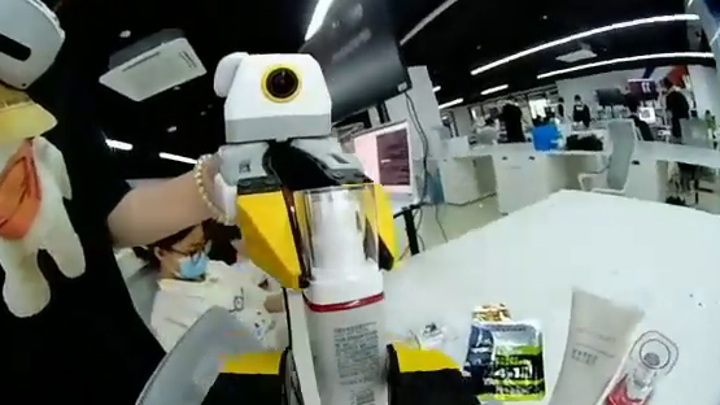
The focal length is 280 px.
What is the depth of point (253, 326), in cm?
75.2
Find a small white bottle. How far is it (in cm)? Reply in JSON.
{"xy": [344, 294], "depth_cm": 9.0}
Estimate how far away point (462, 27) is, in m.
2.988
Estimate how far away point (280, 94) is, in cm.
16.7
